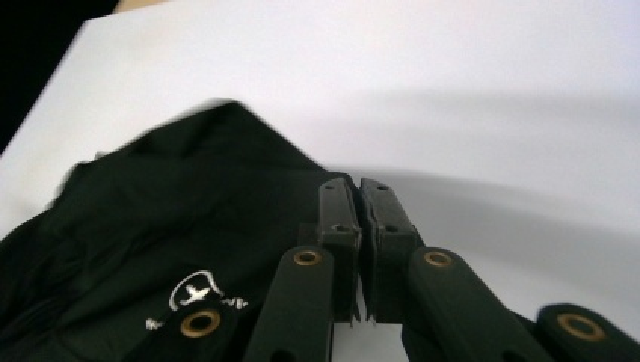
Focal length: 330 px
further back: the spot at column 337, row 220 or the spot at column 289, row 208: The spot at column 289, row 208.
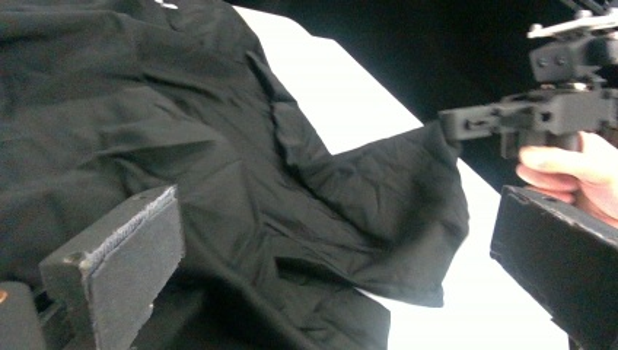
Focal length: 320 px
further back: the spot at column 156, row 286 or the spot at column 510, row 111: The spot at column 510, row 111.
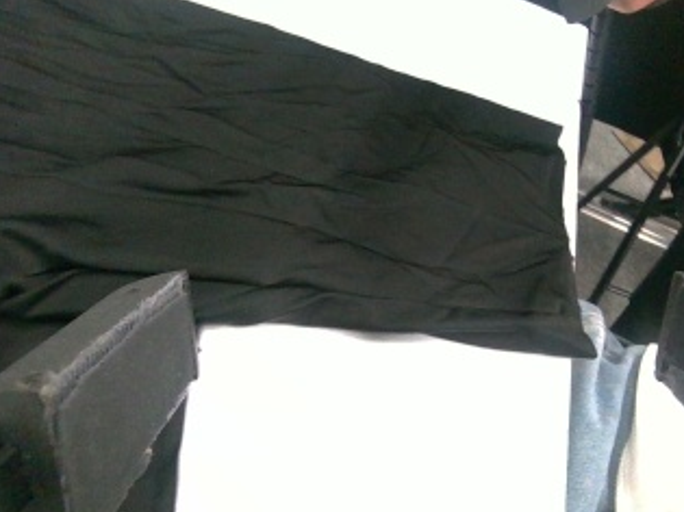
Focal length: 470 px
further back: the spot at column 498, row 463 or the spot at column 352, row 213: The spot at column 352, row 213.
